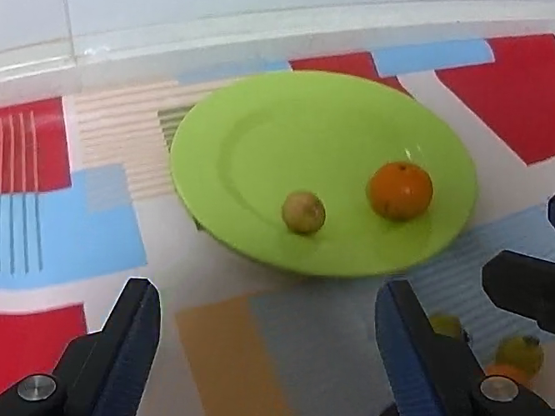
Operator: Any idea how far the green fruit at (521, 353) is from the orange at (400, 191)? Answer in cm.
Robot: 12.7 cm
Operator: Any idea how far the brown round fruit at (303, 210) is from the round lime-green plate at (266, 138)? Answer in cm.
Robot: 9.8 cm
Operator: How much jaw opening does the orange at (400, 191) require? Answer in cm.
Robot: 4.3 cm
